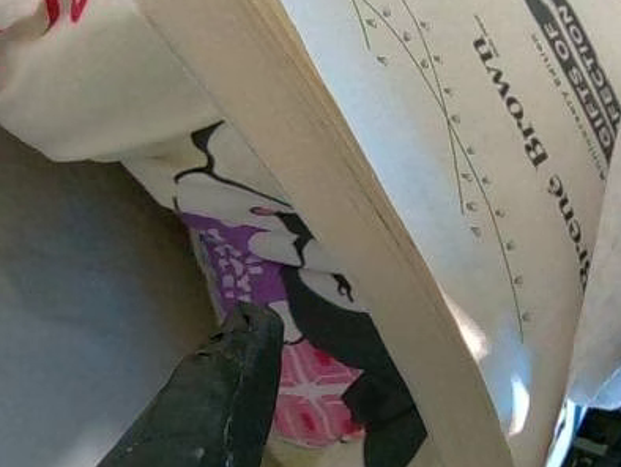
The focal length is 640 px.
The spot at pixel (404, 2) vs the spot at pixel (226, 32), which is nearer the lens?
spot at pixel (226, 32)
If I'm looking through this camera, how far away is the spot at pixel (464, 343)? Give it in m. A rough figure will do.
0.10
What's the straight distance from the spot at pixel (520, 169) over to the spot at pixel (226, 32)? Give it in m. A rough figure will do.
0.06
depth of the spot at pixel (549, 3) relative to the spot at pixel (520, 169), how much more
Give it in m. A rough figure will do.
0.02
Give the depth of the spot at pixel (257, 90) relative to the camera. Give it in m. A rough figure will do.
0.10
